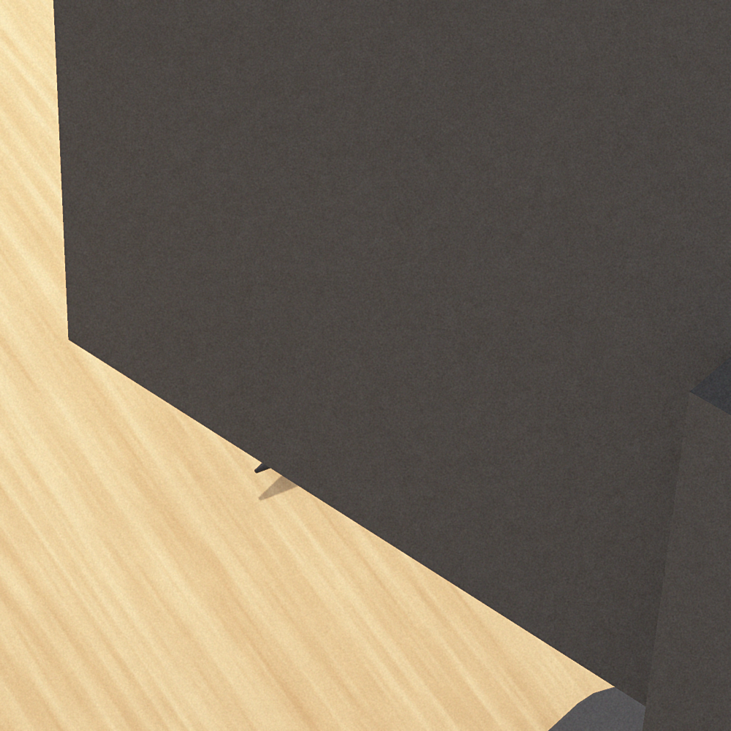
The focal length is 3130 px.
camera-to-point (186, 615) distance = 119 centimeters
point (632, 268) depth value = 91 centimeters
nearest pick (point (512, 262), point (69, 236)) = point (512, 262)
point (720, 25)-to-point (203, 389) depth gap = 26 centimeters
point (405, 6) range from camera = 91 centimeters
